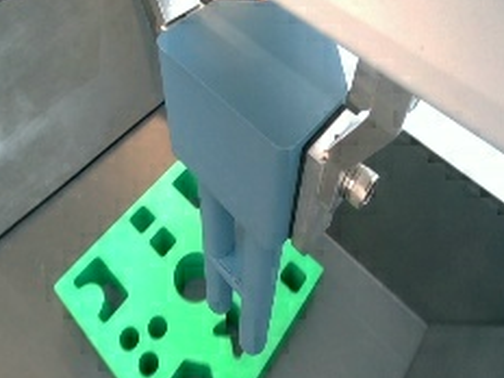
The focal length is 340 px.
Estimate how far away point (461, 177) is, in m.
0.349
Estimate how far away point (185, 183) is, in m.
0.487
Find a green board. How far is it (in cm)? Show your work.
Location: (135, 294)
Edges: (87, 251), (260, 376)
Apparent span = sqrt((260 - 87)^2 + (376 - 251)^2) = 213 px
Physical span ≈ 23.5 cm
Distance from the camera = focal length * physical span / apparent span = 340 * 23.5 / 213 = 37.5 cm
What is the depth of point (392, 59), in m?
0.066
